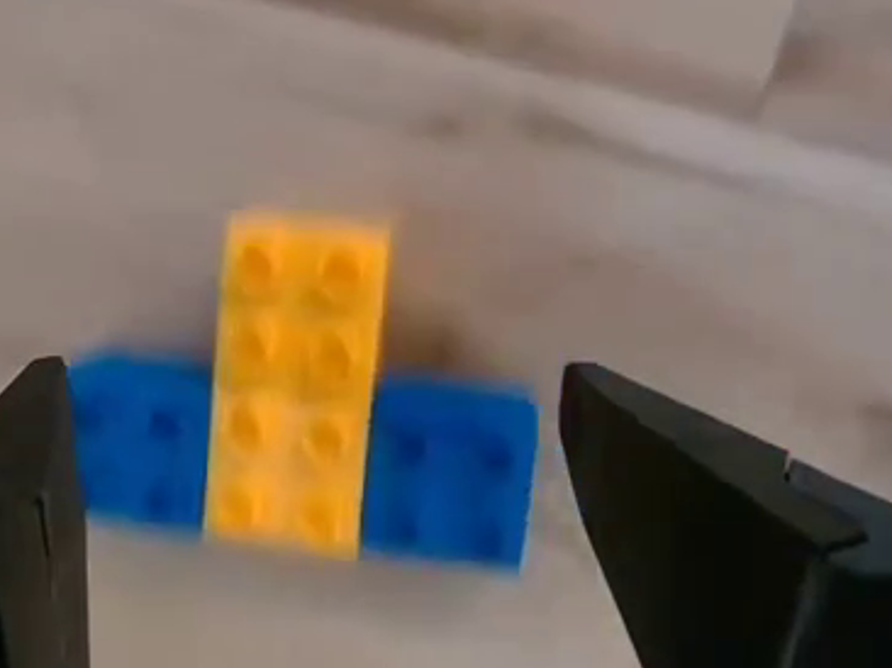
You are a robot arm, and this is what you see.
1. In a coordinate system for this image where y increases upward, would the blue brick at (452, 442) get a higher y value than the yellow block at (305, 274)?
no
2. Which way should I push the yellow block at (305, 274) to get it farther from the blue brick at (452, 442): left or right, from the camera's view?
left
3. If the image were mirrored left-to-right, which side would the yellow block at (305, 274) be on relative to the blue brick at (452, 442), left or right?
right
